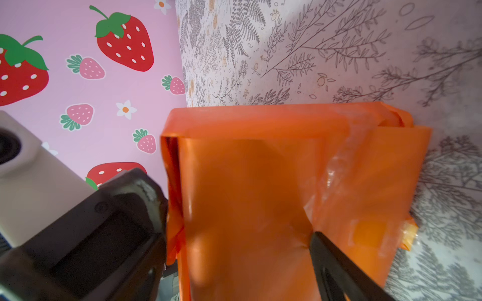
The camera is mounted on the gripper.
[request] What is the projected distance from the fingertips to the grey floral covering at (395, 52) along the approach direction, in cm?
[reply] 6.0 centimetres
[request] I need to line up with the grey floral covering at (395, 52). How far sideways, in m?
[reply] right 0.100 metres
